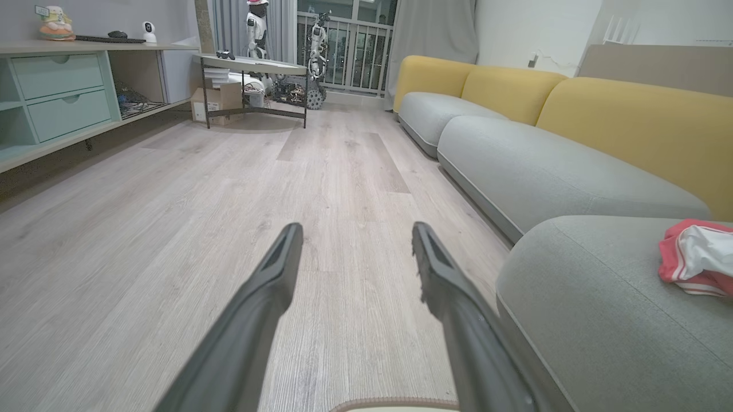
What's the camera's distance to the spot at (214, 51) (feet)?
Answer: 8.0 feet
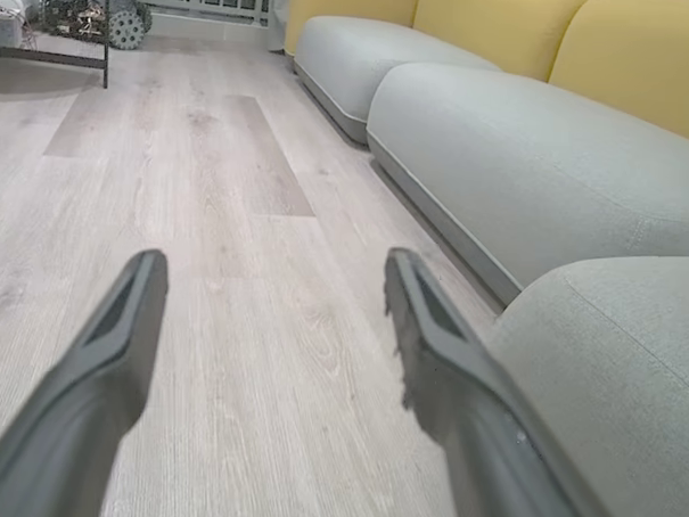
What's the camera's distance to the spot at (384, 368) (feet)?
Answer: 3.2 feet
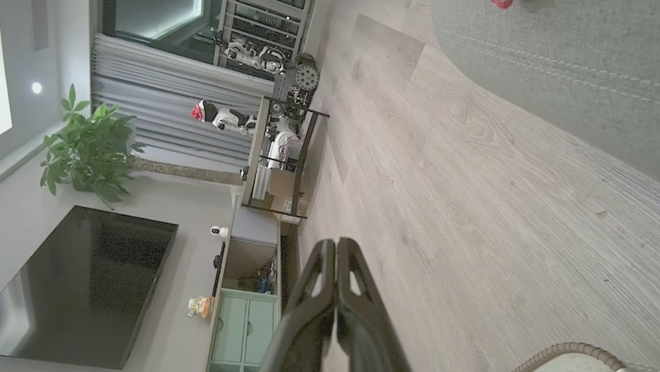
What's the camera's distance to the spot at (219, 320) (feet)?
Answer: 6.0 feet
